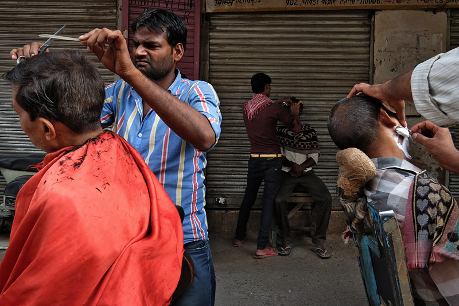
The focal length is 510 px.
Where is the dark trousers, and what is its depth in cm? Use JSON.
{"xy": [269, 196], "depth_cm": 491.9}
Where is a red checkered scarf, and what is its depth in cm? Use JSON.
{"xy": [256, 105], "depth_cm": 493.7}
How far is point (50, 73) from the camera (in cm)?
238.1
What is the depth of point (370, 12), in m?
5.244
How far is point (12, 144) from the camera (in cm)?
523.8
